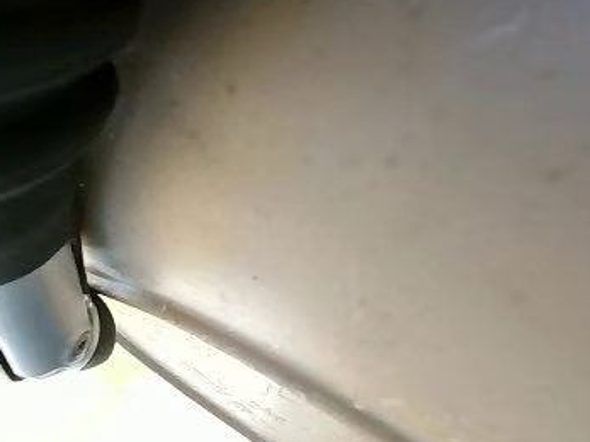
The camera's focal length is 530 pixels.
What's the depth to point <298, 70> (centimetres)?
I'd say 6.3 cm.
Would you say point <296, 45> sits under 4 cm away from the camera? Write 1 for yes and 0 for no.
0
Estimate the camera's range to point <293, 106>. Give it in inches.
Maybe 2.5 in.
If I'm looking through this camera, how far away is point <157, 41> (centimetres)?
Roughly 6.7 cm from the viewpoint.
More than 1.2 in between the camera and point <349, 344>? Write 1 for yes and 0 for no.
1
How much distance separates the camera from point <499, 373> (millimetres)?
It's roughly 67 mm from the lens.
